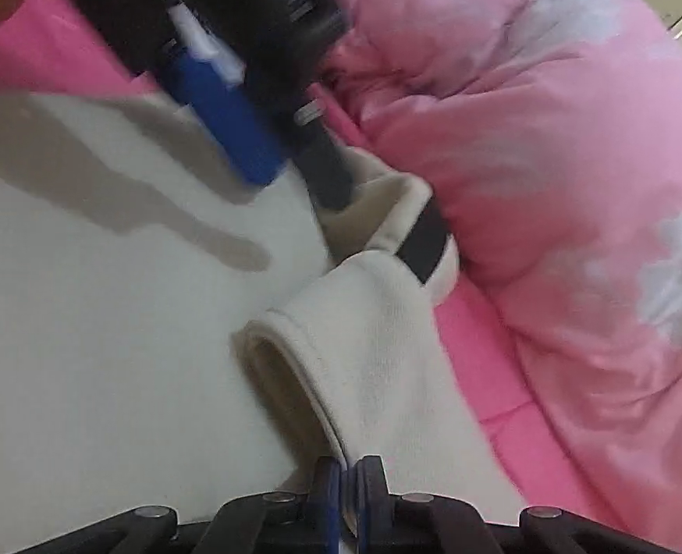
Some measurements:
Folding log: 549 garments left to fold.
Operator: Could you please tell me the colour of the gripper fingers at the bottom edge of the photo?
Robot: The gripper fingers at the bottom edge are black.
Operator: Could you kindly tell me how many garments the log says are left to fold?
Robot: The log says 549 garments are left to fold.
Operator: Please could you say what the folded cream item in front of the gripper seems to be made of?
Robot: It seems to be made of soft woven or knitted fabric.
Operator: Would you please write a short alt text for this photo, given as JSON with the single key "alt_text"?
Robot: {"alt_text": "A robot gripper at a folded piece of cream fabric, with bulky bedding alongside and a blurred second gripper above."}
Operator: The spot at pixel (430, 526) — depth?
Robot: 88 millimeters.
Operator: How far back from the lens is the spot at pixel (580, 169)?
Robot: 295 millimeters.
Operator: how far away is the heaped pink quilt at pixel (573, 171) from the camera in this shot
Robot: 297 millimeters.
